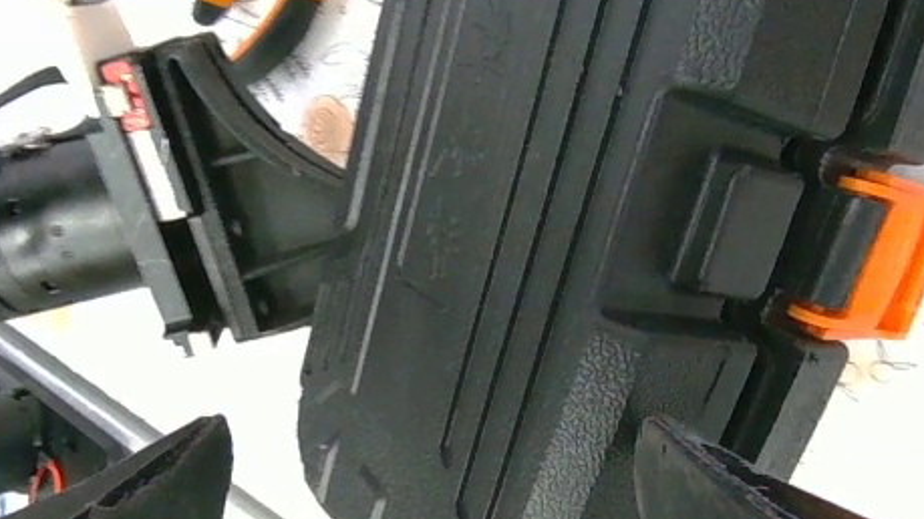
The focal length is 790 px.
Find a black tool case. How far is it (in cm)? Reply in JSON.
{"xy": [643, 41], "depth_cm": 14.3}
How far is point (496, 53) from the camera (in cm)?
17.5
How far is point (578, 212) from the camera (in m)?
0.155
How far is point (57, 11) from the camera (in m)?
0.218
